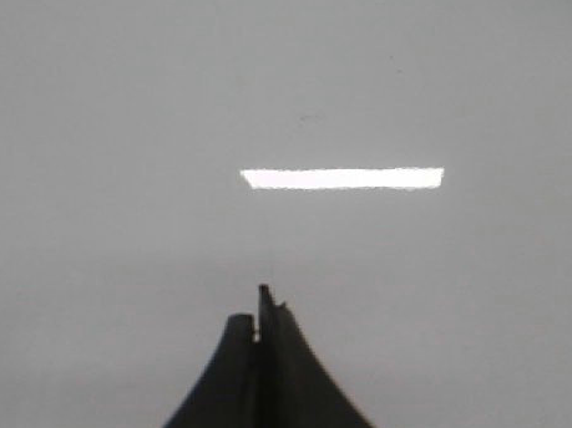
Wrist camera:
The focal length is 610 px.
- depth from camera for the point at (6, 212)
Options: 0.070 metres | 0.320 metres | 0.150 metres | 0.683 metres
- 0.320 metres
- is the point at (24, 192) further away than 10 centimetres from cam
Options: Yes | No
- Yes
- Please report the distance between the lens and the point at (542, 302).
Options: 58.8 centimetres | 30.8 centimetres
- 30.8 centimetres
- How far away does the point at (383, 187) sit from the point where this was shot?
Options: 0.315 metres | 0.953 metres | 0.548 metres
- 0.315 metres
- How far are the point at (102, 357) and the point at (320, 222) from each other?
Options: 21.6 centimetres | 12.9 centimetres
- 12.9 centimetres
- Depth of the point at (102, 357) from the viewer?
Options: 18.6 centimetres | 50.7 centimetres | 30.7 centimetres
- 30.7 centimetres
